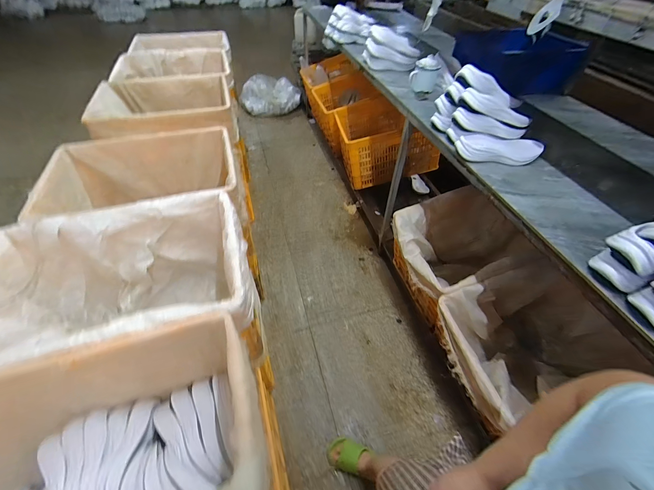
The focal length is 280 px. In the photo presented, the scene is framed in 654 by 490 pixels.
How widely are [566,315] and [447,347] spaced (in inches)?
18.30

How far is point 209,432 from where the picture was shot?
76.3 centimetres

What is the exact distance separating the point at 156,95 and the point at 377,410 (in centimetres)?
208.8

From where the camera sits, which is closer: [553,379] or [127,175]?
[553,379]

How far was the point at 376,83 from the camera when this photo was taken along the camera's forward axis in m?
1.33

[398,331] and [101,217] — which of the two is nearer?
[101,217]

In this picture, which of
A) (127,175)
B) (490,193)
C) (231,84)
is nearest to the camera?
(490,193)

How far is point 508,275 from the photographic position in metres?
1.19

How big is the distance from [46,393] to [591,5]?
161.7cm

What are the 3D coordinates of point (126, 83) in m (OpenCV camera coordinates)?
(-1.131, -0.914, 1.576)

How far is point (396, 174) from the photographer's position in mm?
1366

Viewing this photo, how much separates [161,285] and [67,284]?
0.28 m

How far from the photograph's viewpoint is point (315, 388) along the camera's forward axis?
4.349 feet

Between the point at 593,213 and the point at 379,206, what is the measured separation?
55.86 inches

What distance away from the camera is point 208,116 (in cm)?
142.1

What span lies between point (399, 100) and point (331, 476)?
158.1 cm

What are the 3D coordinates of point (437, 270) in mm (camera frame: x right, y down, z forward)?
(587, 136, 1478)

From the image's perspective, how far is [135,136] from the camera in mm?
1178

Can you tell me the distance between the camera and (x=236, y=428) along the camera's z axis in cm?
53.8

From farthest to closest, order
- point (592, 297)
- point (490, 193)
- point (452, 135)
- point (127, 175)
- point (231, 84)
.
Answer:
point (231, 84) > point (127, 175) > point (452, 135) > point (490, 193) > point (592, 297)

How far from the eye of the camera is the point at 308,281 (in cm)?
168.5

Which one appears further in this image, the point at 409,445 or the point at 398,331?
the point at 398,331

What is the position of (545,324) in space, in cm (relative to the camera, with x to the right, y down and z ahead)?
(91.6, 33.2, 116.9)
